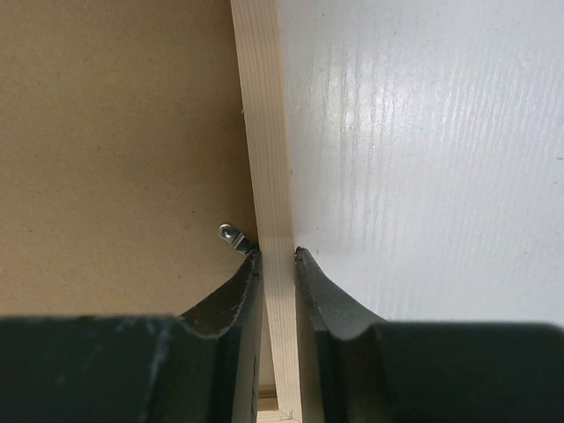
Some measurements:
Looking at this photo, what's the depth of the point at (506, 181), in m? 0.148 m
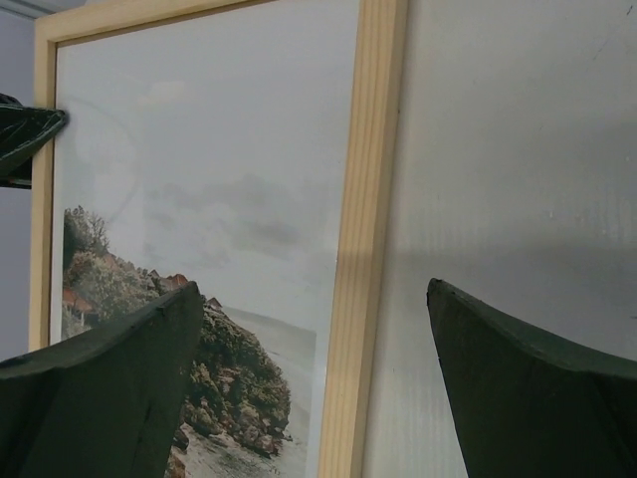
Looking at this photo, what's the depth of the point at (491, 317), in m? 0.105 m
